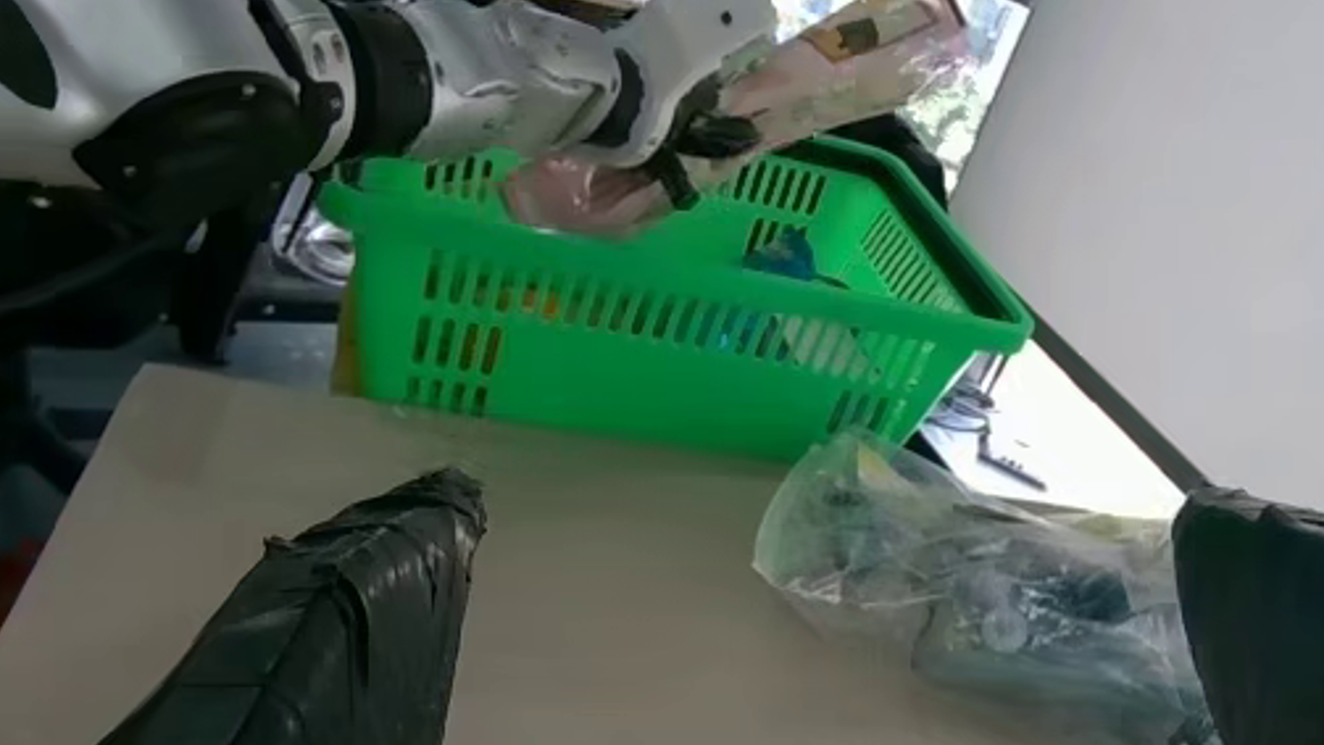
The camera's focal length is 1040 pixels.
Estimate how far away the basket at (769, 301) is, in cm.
54.0
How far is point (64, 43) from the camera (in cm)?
26.9
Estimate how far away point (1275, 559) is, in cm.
8.3
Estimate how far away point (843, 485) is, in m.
0.49
